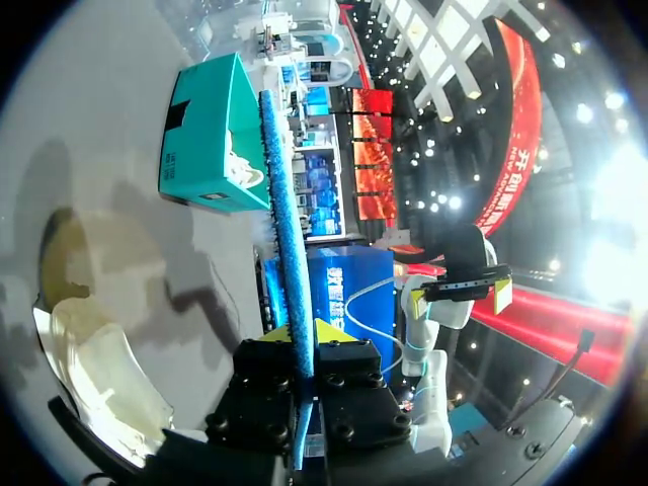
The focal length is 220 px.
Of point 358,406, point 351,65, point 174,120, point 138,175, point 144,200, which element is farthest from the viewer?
point 351,65

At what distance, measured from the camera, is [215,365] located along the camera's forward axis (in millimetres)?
425

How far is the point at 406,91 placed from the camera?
557.8 cm

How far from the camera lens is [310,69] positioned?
4641 mm

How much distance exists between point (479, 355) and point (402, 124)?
7.61 meters

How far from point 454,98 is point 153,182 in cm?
671.1

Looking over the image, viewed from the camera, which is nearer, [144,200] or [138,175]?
[138,175]

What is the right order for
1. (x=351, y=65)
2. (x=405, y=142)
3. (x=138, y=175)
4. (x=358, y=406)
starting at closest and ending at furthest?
1. (x=358, y=406)
2. (x=138, y=175)
3. (x=351, y=65)
4. (x=405, y=142)

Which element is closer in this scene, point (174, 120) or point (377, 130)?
point (174, 120)

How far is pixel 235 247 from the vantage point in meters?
0.70

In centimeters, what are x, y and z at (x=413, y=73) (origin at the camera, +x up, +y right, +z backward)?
(546.4, 312.3, -478.6)

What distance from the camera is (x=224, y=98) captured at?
291 mm

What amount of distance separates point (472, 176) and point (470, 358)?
477.6cm

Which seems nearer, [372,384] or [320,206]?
[372,384]

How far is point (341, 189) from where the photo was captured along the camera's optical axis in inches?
274.28

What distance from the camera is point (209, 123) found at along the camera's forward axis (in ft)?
0.96

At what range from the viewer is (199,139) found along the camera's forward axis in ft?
0.97

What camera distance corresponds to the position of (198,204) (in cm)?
45.5

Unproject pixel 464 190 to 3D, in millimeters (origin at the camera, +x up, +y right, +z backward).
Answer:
(1322, 3780, -4455)

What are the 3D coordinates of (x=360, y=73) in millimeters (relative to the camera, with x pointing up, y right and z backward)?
(6164, 1601, -5916)

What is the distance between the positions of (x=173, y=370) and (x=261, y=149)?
0.66 m

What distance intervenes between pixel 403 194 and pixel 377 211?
1114 millimetres

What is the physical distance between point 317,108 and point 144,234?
760.5 cm
